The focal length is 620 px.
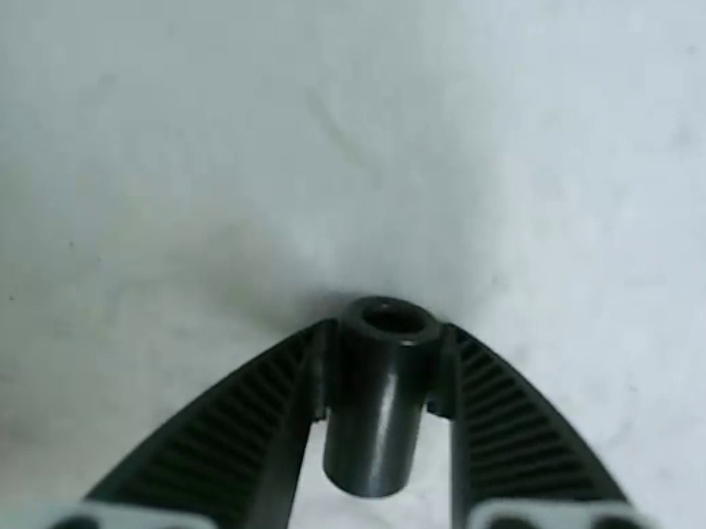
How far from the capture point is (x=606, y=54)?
11.8 centimetres

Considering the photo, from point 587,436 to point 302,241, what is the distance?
0.085 metres

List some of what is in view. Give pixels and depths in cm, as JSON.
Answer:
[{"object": "table", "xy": [539, 117], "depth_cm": 12.3}, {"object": "black sleeve", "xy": [374, 420], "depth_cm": 12.5}]

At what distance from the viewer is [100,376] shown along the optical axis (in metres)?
0.147

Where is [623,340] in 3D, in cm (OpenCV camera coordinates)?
(6.2, 1.7, 14.2)

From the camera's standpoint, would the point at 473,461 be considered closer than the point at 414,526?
Yes

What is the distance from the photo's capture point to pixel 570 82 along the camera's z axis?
0.120 meters

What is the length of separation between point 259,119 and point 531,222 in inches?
2.39

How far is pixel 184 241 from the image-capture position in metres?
0.133

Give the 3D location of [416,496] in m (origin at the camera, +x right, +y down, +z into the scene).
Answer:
(0.016, 0.058, 0.158)

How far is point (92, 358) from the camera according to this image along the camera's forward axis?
14.5cm

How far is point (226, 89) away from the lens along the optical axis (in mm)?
121

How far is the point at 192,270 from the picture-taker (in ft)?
0.446

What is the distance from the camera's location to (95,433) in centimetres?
15.4

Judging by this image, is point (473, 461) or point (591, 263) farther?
point (591, 263)

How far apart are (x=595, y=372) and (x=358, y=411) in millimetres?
59
